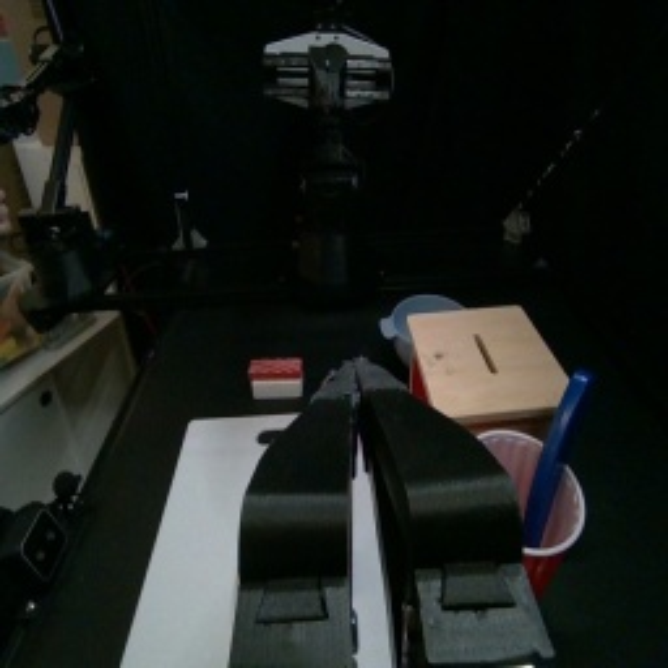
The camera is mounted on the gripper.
The z-distance from the camera to the surface at (369, 531) is 43.1 centimetres.
Looking through the camera, the surface at (424, 303) is about 62.8 centimetres away.
In camera coordinates, the surface at (246, 377) has a depth of 59.7 centimetres.
Measured from the camera, the surface at (382, 640) is 35.4 centimetres away.
The scene depth at the surface at (249, 465) is 48.3 centimetres.
